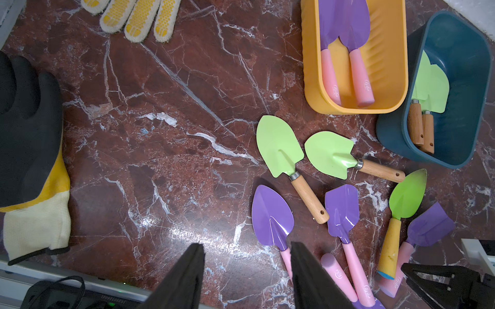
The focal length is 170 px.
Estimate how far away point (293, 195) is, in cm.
30.9
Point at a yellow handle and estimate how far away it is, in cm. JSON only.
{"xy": [387, 264], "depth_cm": 30.8}
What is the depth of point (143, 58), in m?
0.263
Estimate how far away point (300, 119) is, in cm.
31.4
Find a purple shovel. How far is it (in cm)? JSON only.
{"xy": [272, 216], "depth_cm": 29.2}
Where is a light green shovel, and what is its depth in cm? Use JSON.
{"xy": [279, 147], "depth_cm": 30.2}
